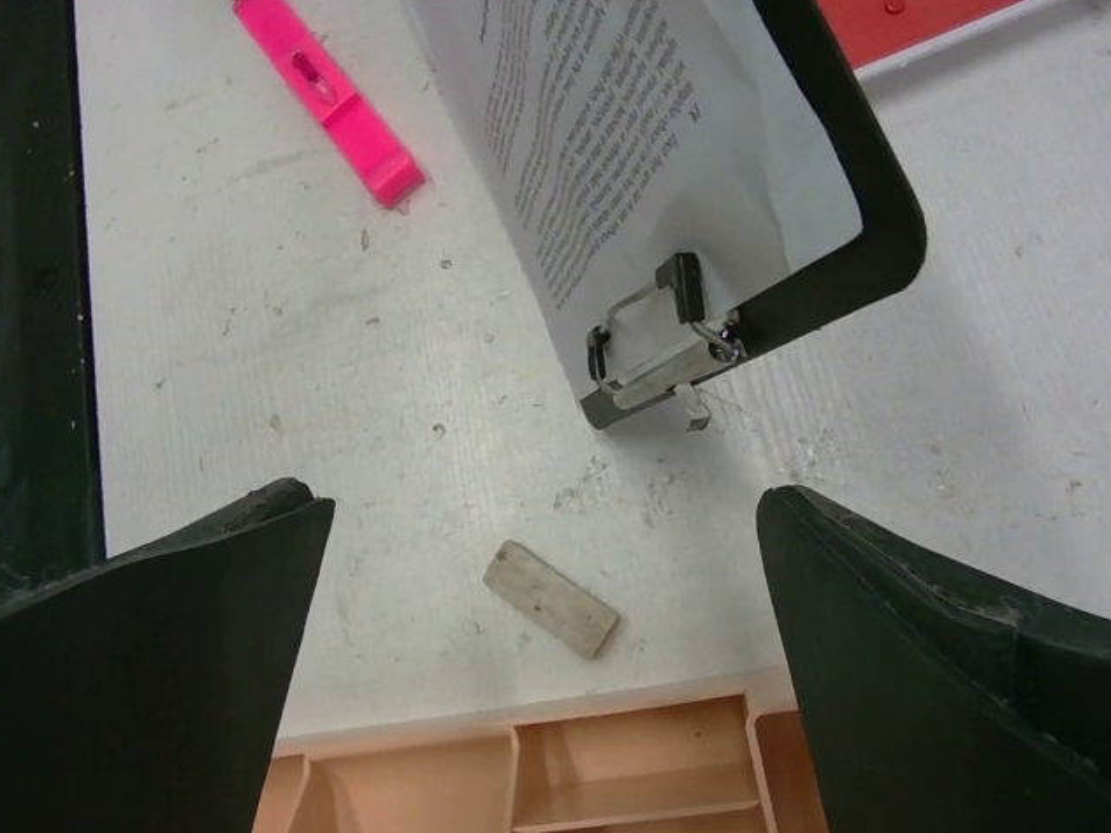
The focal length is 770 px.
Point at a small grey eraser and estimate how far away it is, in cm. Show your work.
Position in the image: (551, 598)
Edges: (493, 559), (606, 639)
Size in the image = √((606 - 493)² + (639 - 559)²) = 138 px
Real size ≈ 5.5 cm
Depth = focal length × real size / size in the image = 770 × 5.5 / 138 = 30.7 cm
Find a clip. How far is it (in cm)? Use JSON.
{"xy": [656, 352], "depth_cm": 19.4}
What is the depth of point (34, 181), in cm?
42.3
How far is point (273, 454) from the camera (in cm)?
35.4
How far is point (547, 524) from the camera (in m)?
0.318
